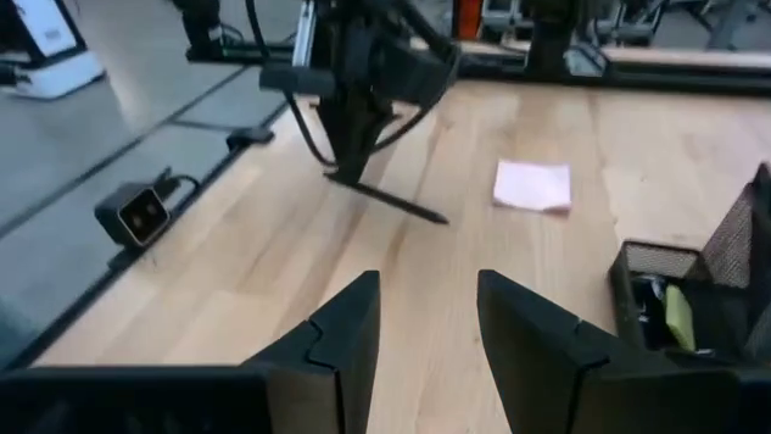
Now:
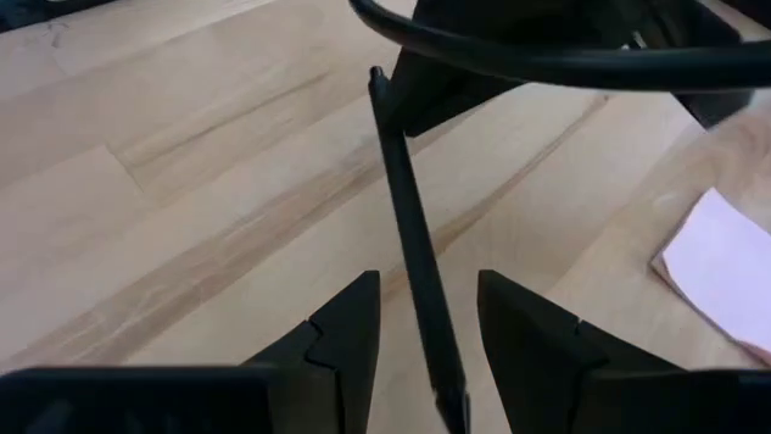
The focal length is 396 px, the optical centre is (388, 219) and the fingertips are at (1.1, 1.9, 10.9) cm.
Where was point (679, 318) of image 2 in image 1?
[516, 216]
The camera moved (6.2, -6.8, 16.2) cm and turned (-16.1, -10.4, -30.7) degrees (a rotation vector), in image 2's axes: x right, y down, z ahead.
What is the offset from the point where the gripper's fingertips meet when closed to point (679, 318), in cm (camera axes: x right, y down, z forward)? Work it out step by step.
Same point in image 1: (516, 216)
Lens distortion: small
With the camera's turn undone = (516, 216) rotated by (16.1, 10.4, 30.7) degrees = (613, 196)
Disparity in y = 196 - 318 = -122 px
Pixels from centre = 196 - 219 = -23 px
Depth = (focal length · move down - pixels from centre · move ahead) / disparity = (396 · (-6.8) - (-23) · 16.2) / (-122) = (-2692.8 - (-372.6)) / (-122) = -2320.2 / (-122) = 19.0 cm
Right of the camera = (x - centre x) · depth / focal length = (679 - 388) · 19.0 / 396 = 14.0 cm
Down from the camera = (y - centre y) · depth / focal length = (318 - 219) · 19.0 / 396 = 4.8 cm
From the fingertips = (right, down, depth) - fingertips = (14.0, 4.8, 19.0) - (1.1, 1.9, 10.9) = (12.9, 2.9, 8.1) cm
Would the fingertips close on that exact spot? no
